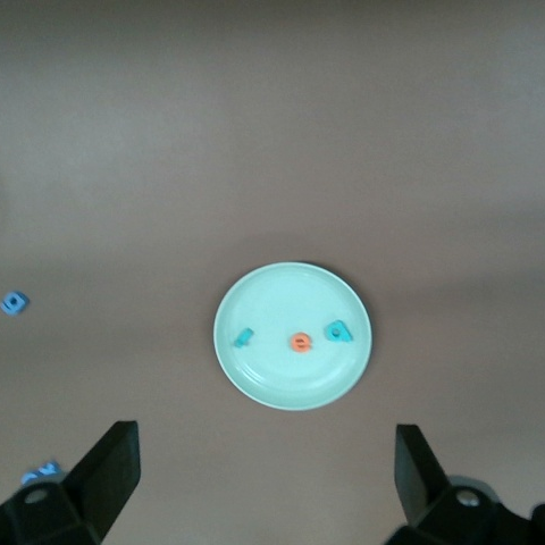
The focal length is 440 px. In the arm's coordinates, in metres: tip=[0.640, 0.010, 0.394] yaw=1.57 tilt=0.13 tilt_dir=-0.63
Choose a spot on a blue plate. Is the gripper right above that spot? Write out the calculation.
Blue plate: pixel (291, 323)
Going straight down, the gripper lands at: (311, 252)
Offset right in the picture ≈ -0.028 m
Offset up in the picture ≈ -0.092 m
Picture right, in the arm's axes = (cos(yaw), sin(yaw)) = (cos(1.57), sin(1.57)) = (0.001, 1.000)
Picture up, in the arm's axes = (-sin(yaw), cos(yaw)) = (-1.000, 0.001)
Move = offset right × picture right + offset up × picture up = -0.028 × (0.001, 1.000) + (-0.092) × (-1.000, 0.001) = (0.092, -0.028) m
Goal = tip + move = (0.640, 0.010) + (0.092, -0.028) = (0.732, -0.018) m
Distance to move = √(0.092² + (-0.028)²) = 0.096 m
Lined up (within 0.02 m)? 0.096 ≥ 0.02, so no
